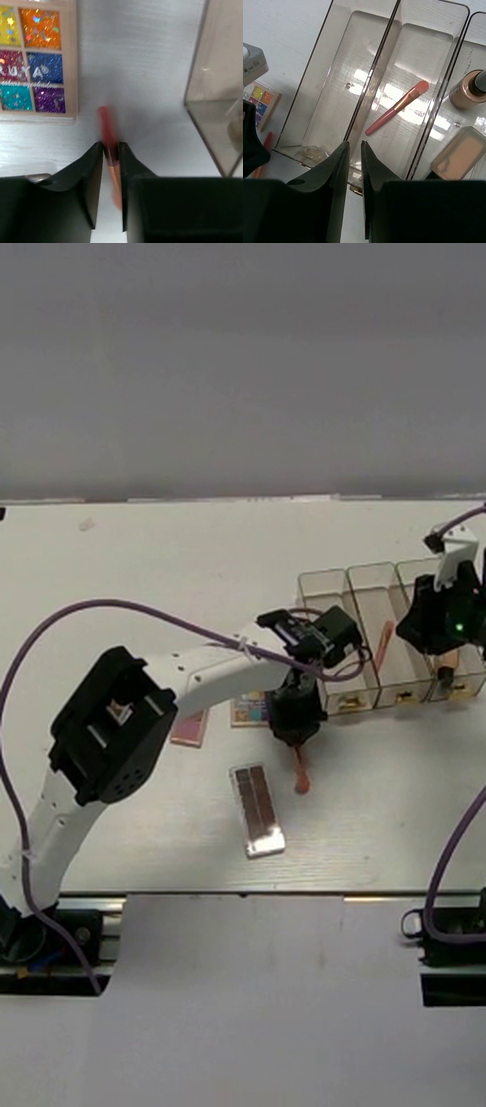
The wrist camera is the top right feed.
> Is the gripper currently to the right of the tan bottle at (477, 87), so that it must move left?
No
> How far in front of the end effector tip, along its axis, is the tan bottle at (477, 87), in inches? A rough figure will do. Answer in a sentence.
The forward offset of the tan bottle at (477, 87) from the gripper's fingertips along the gripper's axis is 3 in.
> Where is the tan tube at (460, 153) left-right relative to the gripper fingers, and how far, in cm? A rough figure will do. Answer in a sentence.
The horizontal offset in the image from the tool tip to the tan tube at (460, 153) is 12 cm right.
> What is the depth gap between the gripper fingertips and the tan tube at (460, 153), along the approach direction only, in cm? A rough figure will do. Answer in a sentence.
In the pointing direction, the distance still to close between the jaws and the tan tube at (460, 153) is 4 cm.
